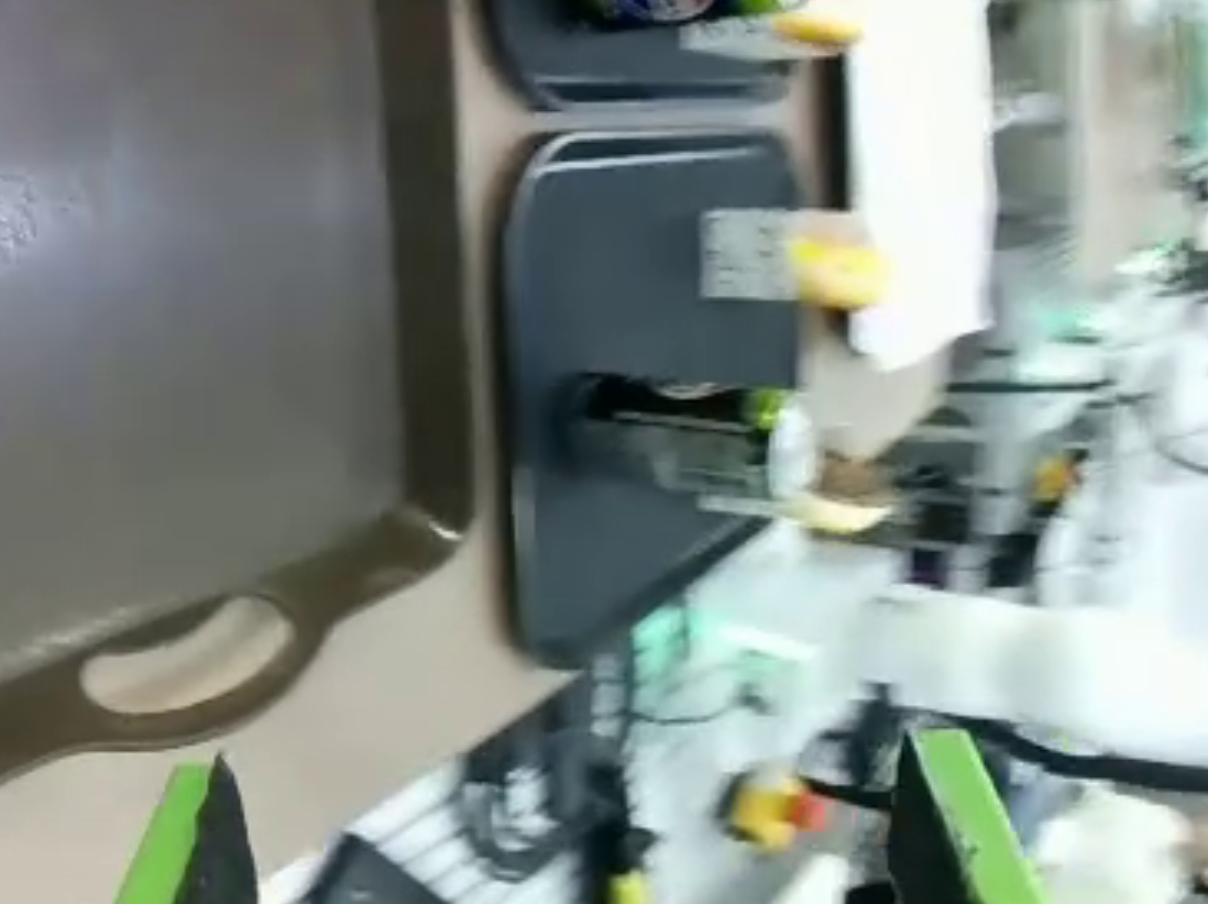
the dark drink can at (704,440) width across ... 51 mm
the dark drink can at (704,440) measured length ... 120 mm
the dark drink can at (704,440) depth (from camera) ... 530 mm
